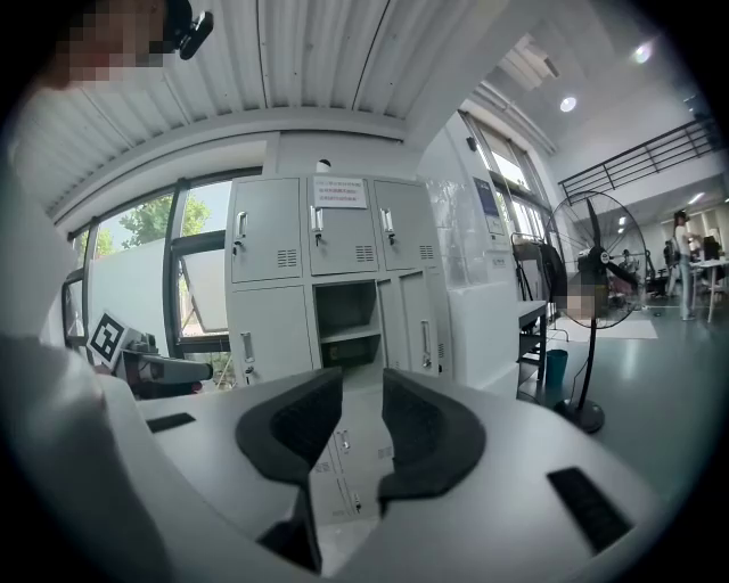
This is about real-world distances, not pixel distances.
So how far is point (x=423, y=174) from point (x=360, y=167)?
~591 millimetres
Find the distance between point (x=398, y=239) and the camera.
~705 millimetres
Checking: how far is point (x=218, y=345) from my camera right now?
~1108 millimetres
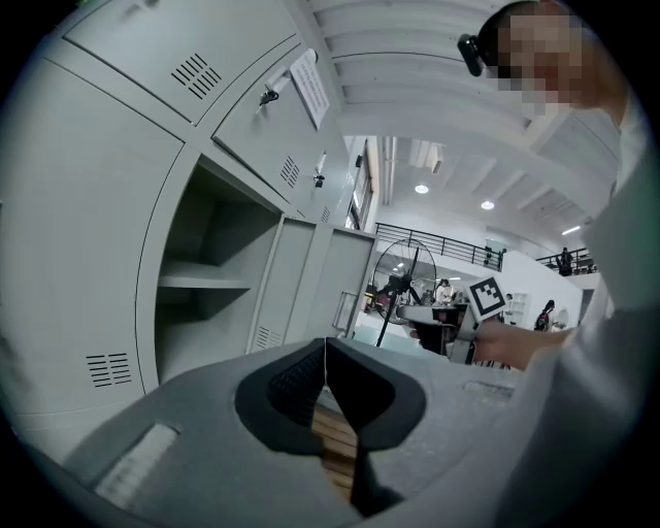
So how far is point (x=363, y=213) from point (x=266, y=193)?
~5167 millimetres
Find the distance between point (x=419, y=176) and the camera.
~4402 millimetres
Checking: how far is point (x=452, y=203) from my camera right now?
~4765 millimetres
